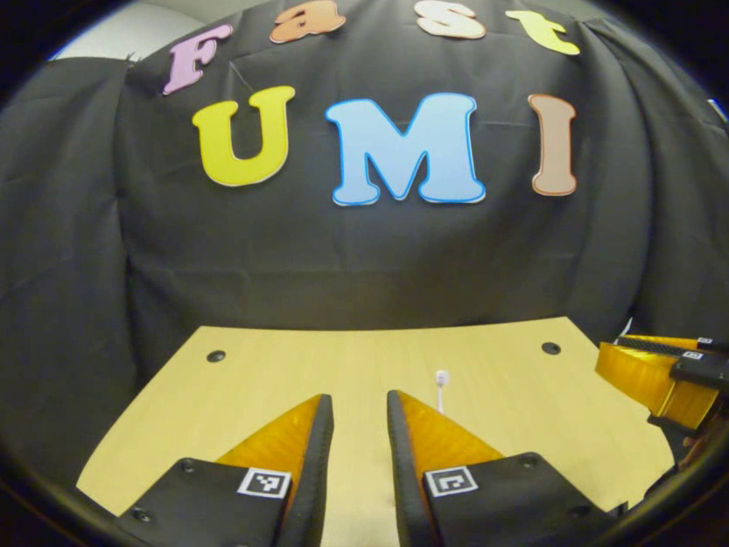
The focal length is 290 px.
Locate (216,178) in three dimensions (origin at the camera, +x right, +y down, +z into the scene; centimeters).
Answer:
(-37.6, -27.6, 60.6)

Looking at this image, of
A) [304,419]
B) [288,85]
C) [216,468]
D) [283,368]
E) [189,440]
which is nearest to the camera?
[216,468]

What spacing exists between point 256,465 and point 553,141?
2.476 feet

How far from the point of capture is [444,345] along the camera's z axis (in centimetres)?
72.5

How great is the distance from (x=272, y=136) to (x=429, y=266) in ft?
1.742

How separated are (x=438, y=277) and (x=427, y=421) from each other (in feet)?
2.027

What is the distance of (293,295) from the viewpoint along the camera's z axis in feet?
2.463

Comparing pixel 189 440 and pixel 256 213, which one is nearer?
pixel 189 440

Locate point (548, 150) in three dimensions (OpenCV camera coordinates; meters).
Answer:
(0.427, -0.327, 0.487)

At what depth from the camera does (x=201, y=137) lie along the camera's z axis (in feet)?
1.845

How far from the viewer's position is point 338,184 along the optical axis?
623 mm

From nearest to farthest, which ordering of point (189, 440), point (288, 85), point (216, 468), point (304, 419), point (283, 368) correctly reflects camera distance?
point (216, 468) < point (304, 419) < point (189, 440) < point (288, 85) < point (283, 368)

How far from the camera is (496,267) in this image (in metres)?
0.669

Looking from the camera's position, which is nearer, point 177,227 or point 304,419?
point 304,419

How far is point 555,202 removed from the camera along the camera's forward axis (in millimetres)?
575

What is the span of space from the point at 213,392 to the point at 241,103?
0.832 metres

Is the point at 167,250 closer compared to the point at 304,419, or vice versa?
the point at 304,419

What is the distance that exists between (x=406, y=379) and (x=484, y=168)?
59.1cm

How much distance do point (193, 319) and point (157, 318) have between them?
0.603 ft

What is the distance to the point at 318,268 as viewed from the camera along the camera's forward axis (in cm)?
71.1

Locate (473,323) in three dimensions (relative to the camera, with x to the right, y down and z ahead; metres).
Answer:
(0.313, 0.160, 0.744)

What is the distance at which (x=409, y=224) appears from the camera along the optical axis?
2.125 ft

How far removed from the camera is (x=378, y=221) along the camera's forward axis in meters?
0.652
